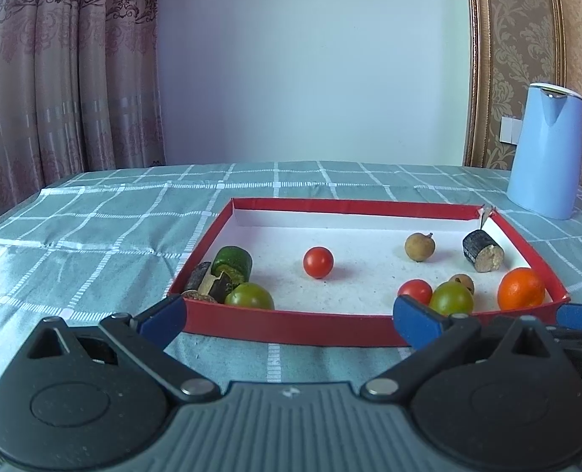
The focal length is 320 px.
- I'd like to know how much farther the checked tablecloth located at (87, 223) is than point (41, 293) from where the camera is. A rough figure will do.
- by 14 centimetres
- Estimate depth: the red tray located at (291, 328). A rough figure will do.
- Around 19 centimetres.
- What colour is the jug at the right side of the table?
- Light blue
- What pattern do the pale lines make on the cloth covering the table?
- A checked grid
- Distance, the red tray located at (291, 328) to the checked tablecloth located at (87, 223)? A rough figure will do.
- approx 34 centimetres
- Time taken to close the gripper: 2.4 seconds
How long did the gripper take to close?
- The gripper took 2.4 seconds to close.
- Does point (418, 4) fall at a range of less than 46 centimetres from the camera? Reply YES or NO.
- NO
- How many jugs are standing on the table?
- There is one jug on the table.
